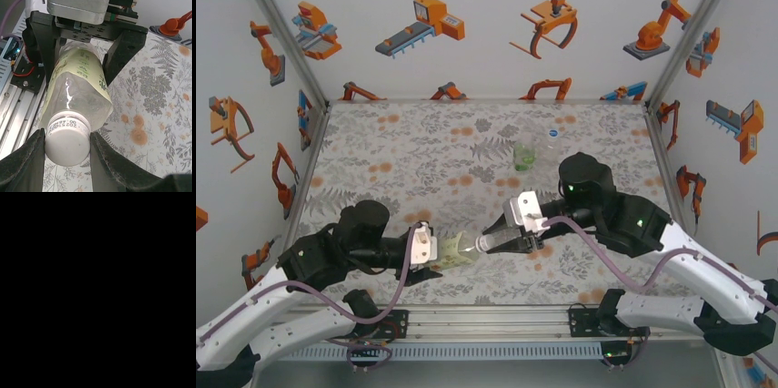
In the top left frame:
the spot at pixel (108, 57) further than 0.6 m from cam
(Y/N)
N
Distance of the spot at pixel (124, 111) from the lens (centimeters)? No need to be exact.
59 cm from the camera.
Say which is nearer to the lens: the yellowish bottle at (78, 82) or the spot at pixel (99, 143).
The spot at pixel (99, 143), by the look of it.
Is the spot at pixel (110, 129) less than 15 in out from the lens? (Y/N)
N
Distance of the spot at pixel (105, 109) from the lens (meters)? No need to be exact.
Around 0.19 m.
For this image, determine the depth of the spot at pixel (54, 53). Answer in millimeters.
Close to 244 mm.
